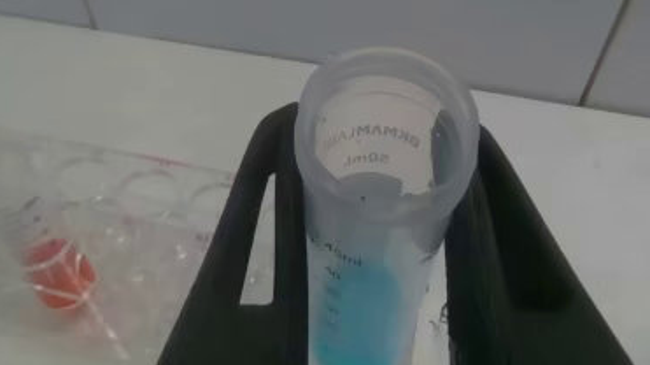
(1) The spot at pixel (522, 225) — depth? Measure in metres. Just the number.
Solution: 0.092
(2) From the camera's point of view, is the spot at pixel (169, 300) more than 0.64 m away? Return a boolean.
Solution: False
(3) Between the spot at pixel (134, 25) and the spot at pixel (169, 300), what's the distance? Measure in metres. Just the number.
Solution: 0.269
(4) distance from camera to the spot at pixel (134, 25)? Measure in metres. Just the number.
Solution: 0.469
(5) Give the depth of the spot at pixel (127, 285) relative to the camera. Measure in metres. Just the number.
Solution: 0.286
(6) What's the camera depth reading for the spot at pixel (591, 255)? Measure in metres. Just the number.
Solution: 0.337
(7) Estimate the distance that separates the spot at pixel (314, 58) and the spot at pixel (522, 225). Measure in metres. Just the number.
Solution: 0.374
